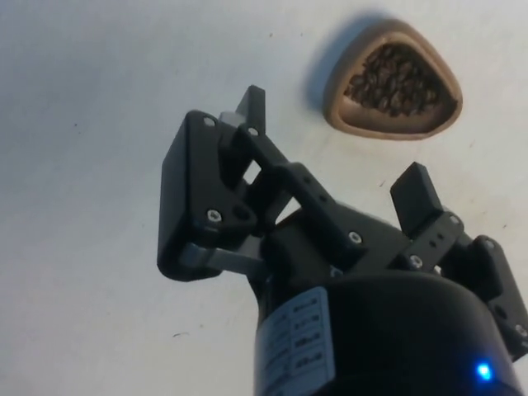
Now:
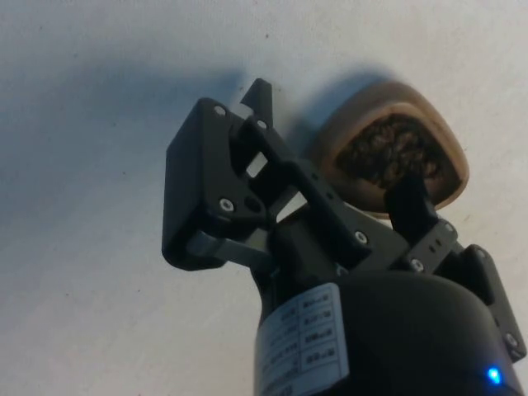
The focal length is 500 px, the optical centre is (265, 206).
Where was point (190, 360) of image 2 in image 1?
[243, 290]
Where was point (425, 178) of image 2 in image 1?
[426, 104]
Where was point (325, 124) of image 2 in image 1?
[339, 61]
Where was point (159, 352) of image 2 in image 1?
[217, 281]
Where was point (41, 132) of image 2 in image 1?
[122, 80]
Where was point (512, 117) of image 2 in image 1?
[498, 48]
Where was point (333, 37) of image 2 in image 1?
out of view
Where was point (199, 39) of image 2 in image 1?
out of view
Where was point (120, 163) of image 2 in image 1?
[181, 105]
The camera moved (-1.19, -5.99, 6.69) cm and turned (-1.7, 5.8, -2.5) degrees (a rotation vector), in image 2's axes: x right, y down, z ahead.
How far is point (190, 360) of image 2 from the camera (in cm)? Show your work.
Same point in image 1: (243, 290)
Lens distortion: small
With the camera's turn undone = (243, 290) rotated by (1.7, -5.8, 2.5) degrees = (189, 273)
Disparity in y = 273 − 360 = -87 px
Pixels from centre = 273 − 206 = 67 px
Depth = (focal length × move down − pixels from centre × move ahead) ÷ disparity = (500 × (-5.99) − 67 × 6.69) ÷ (-87) = (-2995 − 448.23) ÷ (-87) = -3443.23 ÷ (-87) = 39.6 cm
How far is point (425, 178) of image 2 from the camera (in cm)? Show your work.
Same point in image 1: (426, 104)
Lens distortion: small
With the camera's turn undone = (426, 104) rotated by (1.7, -5.8, 2.5) degrees = (377, 97)
Disparity in y = 97 − 178 = -81 px
Pixels from centre = 97 − 206 = -109 px
Depth = (focal length × move down − pixels from centre × move ahead) ÷ disparity = (500 × (-5.99) − (-109) × 6.69) ÷ (-81) = (-2995 − (-729.21)) ÷ (-81) = -2265.79 ÷ (-81) = 28.0 cm
